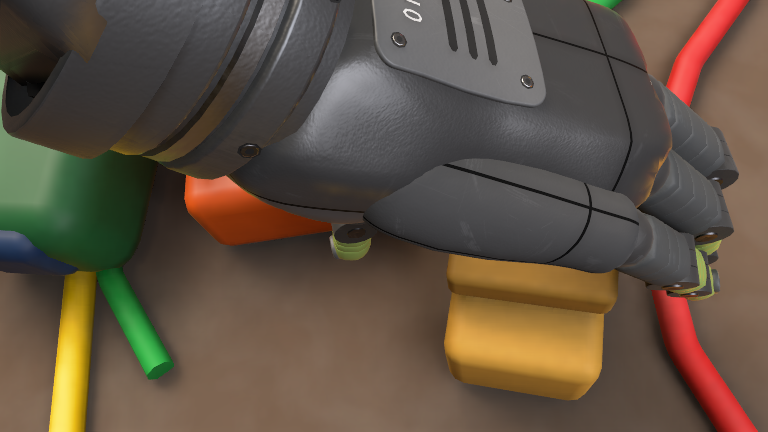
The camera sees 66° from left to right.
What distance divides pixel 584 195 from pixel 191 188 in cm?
20.4

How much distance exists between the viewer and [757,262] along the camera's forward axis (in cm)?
27.5

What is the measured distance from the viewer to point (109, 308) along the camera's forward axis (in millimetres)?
315

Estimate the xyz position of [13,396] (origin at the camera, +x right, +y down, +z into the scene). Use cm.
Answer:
(-18.7, 9.1, 30.1)

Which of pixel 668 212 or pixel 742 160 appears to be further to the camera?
pixel 742 160

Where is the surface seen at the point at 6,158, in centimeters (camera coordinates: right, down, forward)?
(-17.6, -2.7, 27.8)

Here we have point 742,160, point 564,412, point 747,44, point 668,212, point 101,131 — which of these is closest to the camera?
point 101,131

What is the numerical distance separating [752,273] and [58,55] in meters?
0.291

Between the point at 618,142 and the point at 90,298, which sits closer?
the point at 618,142

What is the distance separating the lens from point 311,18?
0.094 meters

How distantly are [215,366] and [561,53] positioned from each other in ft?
0.749

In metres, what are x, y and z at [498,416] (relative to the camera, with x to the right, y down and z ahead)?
(0.050, 0.088, 0.262)

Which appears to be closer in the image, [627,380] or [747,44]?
[627,380]

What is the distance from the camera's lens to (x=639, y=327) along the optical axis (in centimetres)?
27.0

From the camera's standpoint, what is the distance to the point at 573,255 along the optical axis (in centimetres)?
13.0

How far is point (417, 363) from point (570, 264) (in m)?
0.158

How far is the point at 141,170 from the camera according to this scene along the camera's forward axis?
1.033 feet

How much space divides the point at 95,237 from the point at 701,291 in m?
0.256

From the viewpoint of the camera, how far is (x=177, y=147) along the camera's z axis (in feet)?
0.333

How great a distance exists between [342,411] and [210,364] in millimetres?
71

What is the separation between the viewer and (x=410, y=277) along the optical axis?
0.976 feet

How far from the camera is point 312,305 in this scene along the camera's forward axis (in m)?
0.299

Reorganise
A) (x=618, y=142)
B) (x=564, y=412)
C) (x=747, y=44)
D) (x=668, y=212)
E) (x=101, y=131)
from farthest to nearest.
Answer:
(x=747, y=44), (x=564, y=412), (x=668, y=212), (x=618, y=142), (x=101, y=131)
